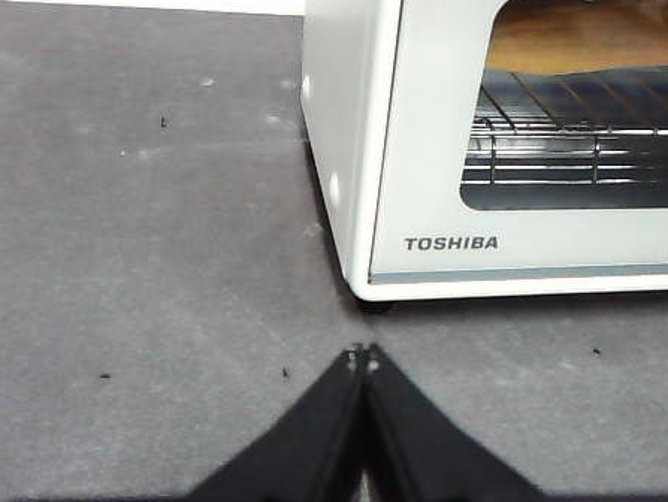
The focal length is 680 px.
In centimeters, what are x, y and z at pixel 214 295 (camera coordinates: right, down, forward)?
(-5.7, 2.1, 32.6)

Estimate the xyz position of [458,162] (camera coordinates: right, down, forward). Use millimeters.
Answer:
(48, -34, 259)

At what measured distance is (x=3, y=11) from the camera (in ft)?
2.10

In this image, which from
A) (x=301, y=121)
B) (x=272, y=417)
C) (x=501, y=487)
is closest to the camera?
(x=501, y=487)

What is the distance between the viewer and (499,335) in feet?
1.04

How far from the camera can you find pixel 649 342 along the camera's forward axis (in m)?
0.32

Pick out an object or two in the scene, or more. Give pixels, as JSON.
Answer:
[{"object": "corn", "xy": [589, 33]}]

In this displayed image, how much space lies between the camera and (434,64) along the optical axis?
23.4cm

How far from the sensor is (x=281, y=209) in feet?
1.28

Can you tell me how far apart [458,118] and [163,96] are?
0.32 meters

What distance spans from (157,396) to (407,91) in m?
0.15

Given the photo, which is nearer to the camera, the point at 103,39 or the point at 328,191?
the point at 328,191

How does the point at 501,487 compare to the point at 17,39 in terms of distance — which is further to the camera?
the point at 17,39

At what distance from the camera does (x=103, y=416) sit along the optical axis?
0.869 feet

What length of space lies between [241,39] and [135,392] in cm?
43.0

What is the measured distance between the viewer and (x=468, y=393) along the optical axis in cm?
28.5

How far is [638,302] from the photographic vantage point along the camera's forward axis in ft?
1.12

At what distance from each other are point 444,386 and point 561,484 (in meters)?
0.06
